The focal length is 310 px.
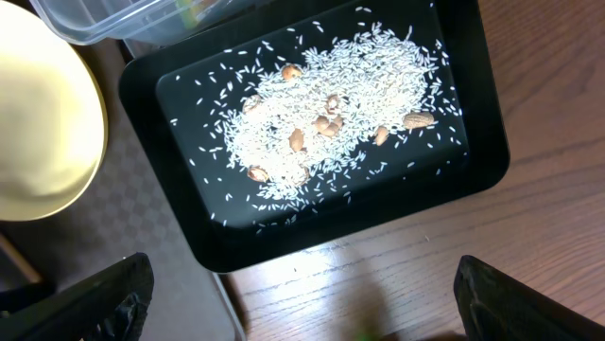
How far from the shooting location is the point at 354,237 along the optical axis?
0.995ft

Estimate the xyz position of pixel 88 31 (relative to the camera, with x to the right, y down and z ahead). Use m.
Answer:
(-0.116, -0.075, 0.167)

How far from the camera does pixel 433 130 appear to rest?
0.275m

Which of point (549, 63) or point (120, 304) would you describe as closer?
point (120, 304)

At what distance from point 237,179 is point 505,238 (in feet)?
0.882

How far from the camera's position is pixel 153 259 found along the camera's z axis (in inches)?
12.05

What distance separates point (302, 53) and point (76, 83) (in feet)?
0.659

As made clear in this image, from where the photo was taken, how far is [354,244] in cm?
30.5

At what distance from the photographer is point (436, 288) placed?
315 mm

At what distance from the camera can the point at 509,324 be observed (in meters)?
0.072

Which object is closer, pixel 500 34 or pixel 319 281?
pixel 500 34

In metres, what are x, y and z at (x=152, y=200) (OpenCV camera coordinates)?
(-0.140, 0.030, 0.292)

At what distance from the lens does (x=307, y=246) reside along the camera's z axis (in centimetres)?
26.9

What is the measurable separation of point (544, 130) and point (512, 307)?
0.917ft

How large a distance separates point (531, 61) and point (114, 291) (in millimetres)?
335

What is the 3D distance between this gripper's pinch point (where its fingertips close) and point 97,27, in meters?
0.173

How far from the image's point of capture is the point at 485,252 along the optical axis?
1.003ft

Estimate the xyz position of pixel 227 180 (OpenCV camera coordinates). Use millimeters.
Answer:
(-68, 11, 288)

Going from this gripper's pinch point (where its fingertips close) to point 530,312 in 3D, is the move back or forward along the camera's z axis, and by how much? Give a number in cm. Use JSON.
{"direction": "back", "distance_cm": 3.0}

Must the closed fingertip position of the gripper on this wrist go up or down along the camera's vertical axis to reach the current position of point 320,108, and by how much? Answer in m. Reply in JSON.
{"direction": "up", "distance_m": 0.088}

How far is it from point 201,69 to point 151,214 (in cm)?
14.6

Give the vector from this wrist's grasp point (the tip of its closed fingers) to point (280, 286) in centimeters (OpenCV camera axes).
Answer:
(-2.0, 8.6, 22.1)

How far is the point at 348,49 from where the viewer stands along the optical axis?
0.260 m

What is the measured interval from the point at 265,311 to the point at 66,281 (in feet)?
0.678

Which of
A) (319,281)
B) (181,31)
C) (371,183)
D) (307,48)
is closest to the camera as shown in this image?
(181,31)

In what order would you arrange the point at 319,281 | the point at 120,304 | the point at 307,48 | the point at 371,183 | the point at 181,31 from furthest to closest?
the point at 319,281 > the point at 371,183 > the point at 307,48 > the point at 181,31 > the point at 120,304
